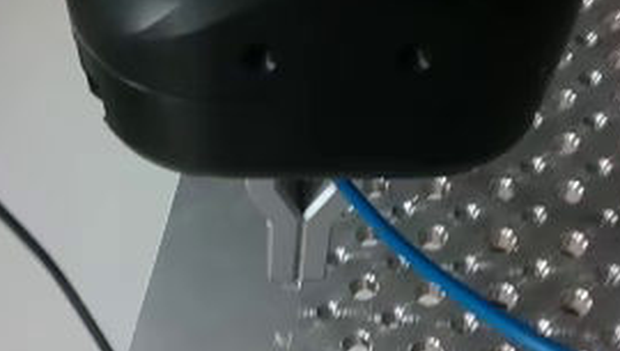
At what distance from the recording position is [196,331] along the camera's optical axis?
0.217 metres

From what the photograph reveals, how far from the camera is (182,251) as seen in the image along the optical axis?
23.7 centimetres

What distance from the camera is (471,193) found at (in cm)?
23.7

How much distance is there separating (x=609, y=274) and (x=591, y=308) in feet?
0.047

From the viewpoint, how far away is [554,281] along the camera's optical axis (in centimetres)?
21.4

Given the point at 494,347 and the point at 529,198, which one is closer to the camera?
the point at 494,347

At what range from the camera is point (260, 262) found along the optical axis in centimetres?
23.0

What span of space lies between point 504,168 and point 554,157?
0.054 ft

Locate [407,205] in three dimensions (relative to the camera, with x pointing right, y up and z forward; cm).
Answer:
(3.3, -1.0, 23.7)

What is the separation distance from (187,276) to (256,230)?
28mm

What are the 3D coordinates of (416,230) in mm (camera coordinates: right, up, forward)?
(35, -18, 231)

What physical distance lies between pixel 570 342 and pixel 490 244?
1.51 inches

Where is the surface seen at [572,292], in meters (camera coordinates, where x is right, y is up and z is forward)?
(0.077, -0.035, 0.212)

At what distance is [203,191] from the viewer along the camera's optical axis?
0.828 feet

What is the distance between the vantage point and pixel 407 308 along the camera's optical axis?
214 mm

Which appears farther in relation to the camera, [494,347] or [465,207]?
[465,207]

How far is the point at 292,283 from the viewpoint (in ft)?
0.734

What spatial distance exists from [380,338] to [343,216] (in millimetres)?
47

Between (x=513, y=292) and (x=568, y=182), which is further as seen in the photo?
(x=568, y=182)

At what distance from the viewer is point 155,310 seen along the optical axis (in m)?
0.224

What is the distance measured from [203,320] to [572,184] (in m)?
0.127
